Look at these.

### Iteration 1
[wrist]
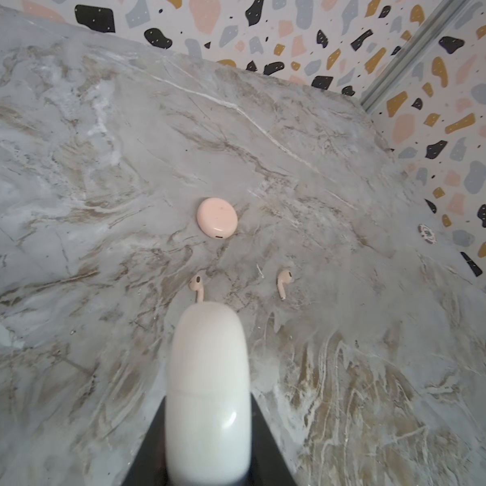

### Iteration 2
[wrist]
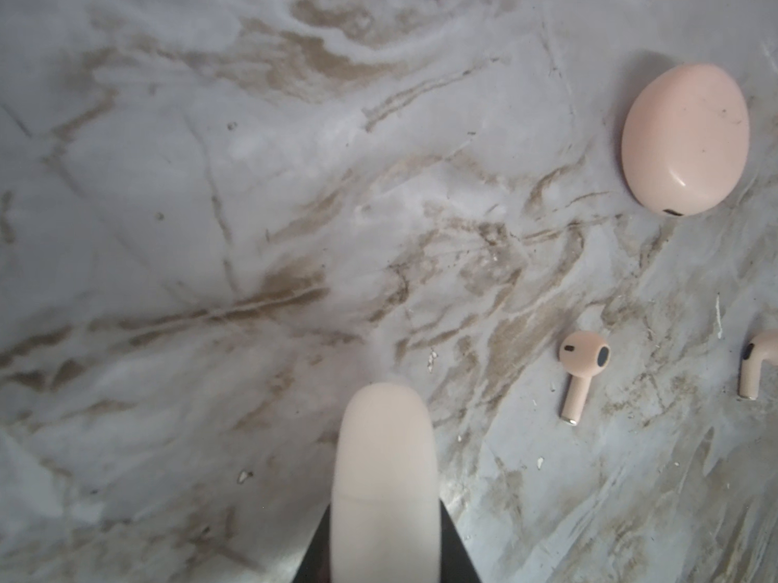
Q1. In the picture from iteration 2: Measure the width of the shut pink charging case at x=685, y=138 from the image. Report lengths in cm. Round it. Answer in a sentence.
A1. The physical width of the shut pink charging case at x=685, y=138 comes out to 5 cm.

